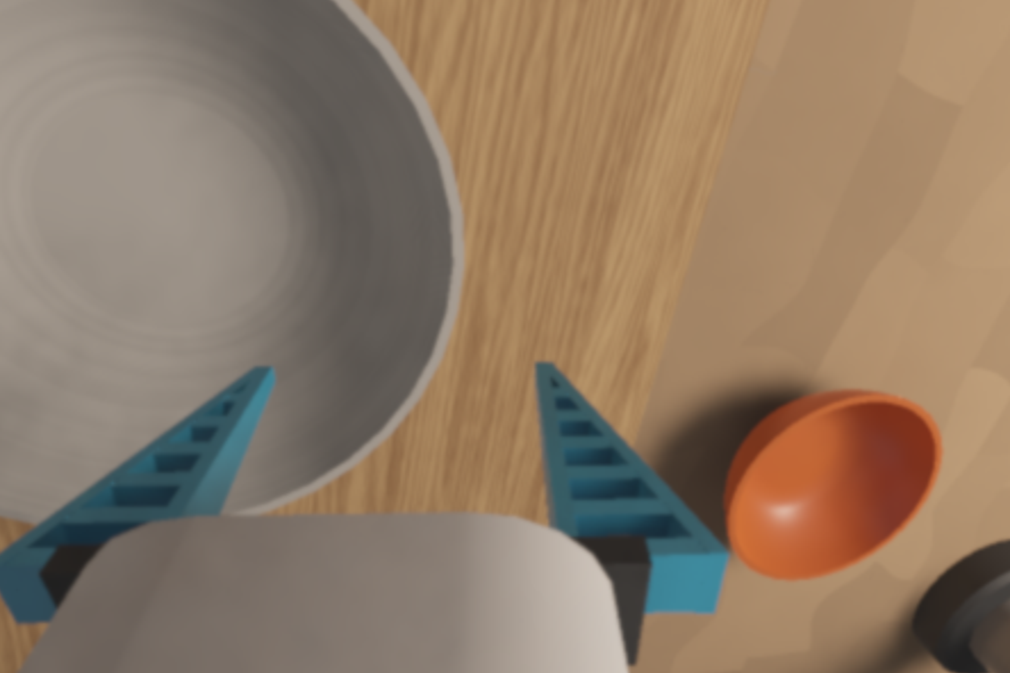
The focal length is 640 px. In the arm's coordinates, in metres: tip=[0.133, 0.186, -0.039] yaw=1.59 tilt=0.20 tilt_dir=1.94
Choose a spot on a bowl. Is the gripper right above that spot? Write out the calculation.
Bowl: at (153, 192)
Where the gripper would land: (393, 290)
Gap right in the image ~ -0.068 m
Gap up in the image ~ 0.030 m
Image right, in the arm's axes = (cos(yaw), sin(yaw)) = (cos(1.59), sin(1.59)) = (-0.019, 1.000)
Image up, in the arm's axes = (-sin(yaw), cos(yaw)) = (-1.000, -0.019)
Move = gap right * image right + gap up * image up = -0.068 * (-0.019, 1.000) + 0.030 * (-1.000, -0.019) = (-0.029, -0.069) m
Goal = tip + move = (0.133, 0.186) + (-0.029, -0.069) = (0.104, 0.117) m
Length of the move = sqrt((-0.029)**2 + (-0.069)**2) = 0.075 m
Lined up (within 0.02 m)? 0.075 >= 0.02, so no
